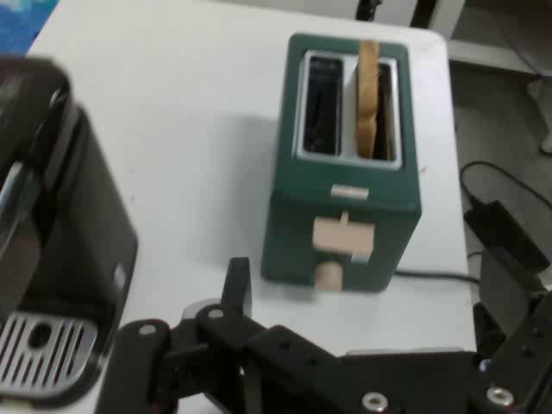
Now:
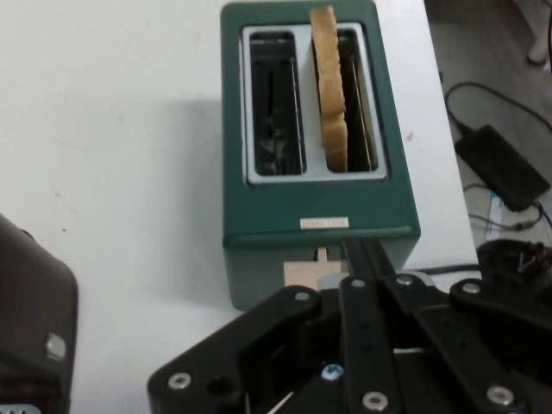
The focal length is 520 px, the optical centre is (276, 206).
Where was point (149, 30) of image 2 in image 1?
[220, 59]
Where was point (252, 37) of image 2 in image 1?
[311, 59]
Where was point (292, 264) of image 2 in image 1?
[322, 219]
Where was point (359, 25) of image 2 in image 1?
[394, 60]
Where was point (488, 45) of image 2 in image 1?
[505, 133]
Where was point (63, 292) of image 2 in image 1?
[129, 236]
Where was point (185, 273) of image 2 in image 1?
[224, 244]
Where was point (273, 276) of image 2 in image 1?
[302, 237]
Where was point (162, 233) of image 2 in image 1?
[209, 211]
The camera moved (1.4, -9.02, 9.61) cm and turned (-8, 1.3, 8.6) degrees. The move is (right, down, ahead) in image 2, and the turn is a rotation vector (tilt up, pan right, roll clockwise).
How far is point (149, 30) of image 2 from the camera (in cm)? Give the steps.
Match in image 1: (220, 59)
Lens distortion: small
With the camera's turn undone = (220, 59) rotated by (8, -1.3, -8.6) degrees = (177, -12)
Disparity in y = -12 - 30 = -42 px
Pixels from centre = -12 - 206 = -218 px
Depth = (focal length × move down - pixels from centre × move ahead) / disparity = (520 × (-9.02) - (-218) × 9.61) / (-42) = (-4690.4 - (-2094.98)) / (-42) = -2595.42 / (-42) = 61.8 cm
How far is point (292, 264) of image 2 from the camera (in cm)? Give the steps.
Match in image 1: (322, 219)
Lens distortion: small
With the camera's turn undone = (322, 219) rotated by (8, -1.3, -8.6) degrees = (306, 140)
Disparity in y = 140 - 264 = -124 px
Pixels from centre = 140 - 206 = -66 px
Depth = (focal length × move down - pixels from centre × move ahead) / disparity = (520 × (-9.02) - (-66) × 9.61) / (-124) = (-4690.4 - (-634.26)) / (-124) = -4056.14 / (-124) = 32.7 cm
